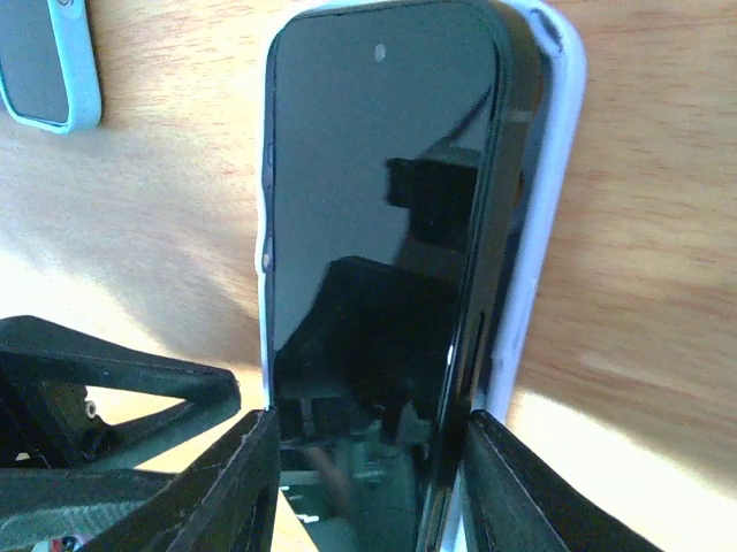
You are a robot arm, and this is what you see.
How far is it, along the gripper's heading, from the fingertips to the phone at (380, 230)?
In the gripper's forward direction, the gap from the tips to the phone at (380, 230) measures 1.8 cm.
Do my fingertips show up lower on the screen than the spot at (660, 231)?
Yes.
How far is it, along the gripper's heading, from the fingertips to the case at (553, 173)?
In the gripper's forward direction, the gap from the tips to the case at (553, 173) measures 1.5 cm.
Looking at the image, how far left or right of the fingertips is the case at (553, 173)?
Laterally, the case at (553, 173) lies away from the gripper tips by 3.5 cm to the right.
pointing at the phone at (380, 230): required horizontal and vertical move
The lateral and vertical move bringing the gripper in line with the phone at (380, 230) is 0.2 cm to the right and 3.9 cm up.
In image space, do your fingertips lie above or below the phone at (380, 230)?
The fingertips appear below the phone at (380, 230) in the image.
